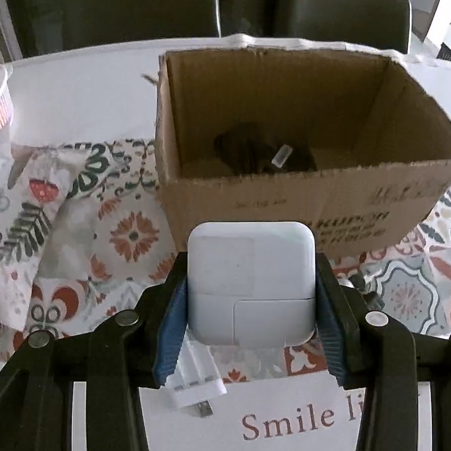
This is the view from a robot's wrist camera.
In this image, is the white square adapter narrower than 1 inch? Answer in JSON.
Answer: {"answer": false}
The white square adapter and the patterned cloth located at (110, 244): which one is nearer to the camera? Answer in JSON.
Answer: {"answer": "white square adapter"}
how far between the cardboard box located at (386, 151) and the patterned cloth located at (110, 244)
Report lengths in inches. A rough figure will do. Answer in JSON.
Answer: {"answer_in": 12}
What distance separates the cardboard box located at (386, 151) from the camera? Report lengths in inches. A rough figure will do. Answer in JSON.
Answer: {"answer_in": 13}
